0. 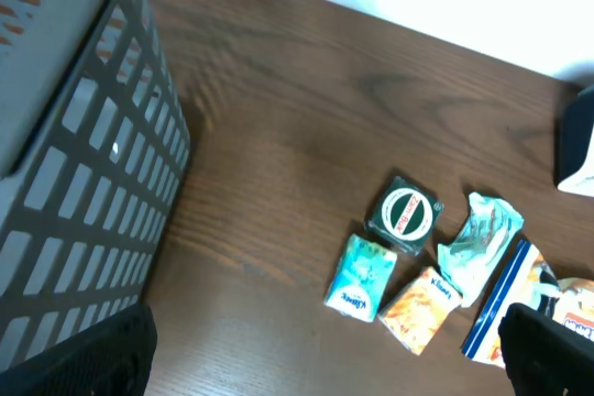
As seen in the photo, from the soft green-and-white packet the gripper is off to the left.
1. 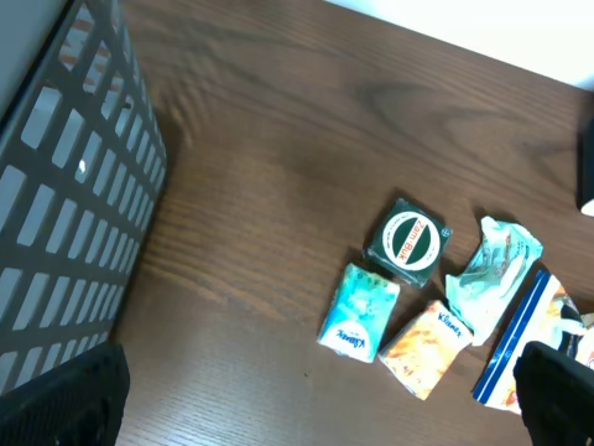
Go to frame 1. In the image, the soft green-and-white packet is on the right.
